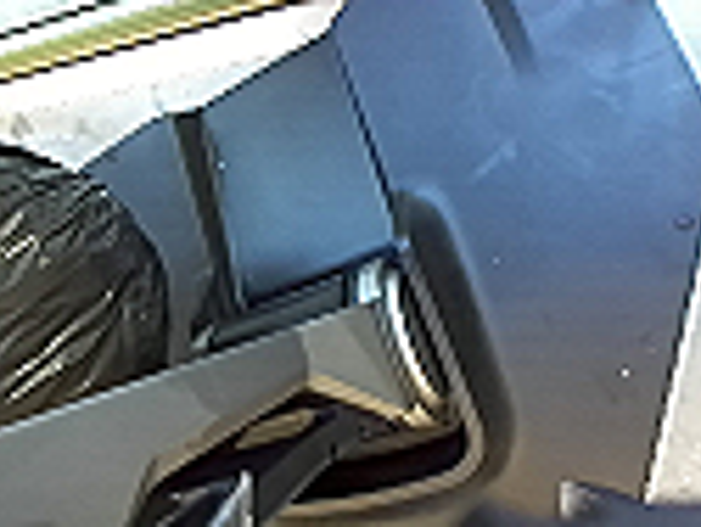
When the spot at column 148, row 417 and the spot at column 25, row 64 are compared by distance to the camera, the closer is the spot at column 148, row 417.
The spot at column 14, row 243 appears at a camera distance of 0.251 metres.
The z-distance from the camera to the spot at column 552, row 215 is 0.371 metres.
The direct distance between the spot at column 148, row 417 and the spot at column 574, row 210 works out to 0.310 metres.
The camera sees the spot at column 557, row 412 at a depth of 0.360 metres.
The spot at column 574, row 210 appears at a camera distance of 0.365 metres.
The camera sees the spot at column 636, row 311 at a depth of 0.347 metres.
